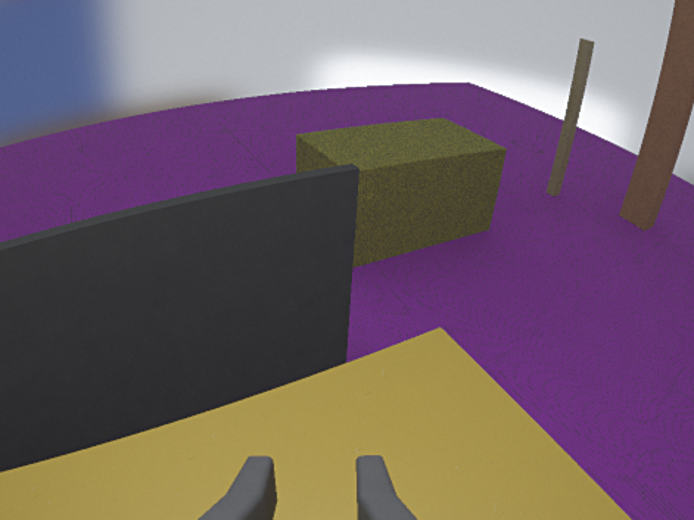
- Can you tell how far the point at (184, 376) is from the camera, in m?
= 0.674
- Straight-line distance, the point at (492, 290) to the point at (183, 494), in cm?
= 182.4
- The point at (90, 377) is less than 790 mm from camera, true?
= yep
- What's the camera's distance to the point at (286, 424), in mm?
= 413
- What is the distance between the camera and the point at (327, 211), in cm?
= 65.1
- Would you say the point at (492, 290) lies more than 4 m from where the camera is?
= nope
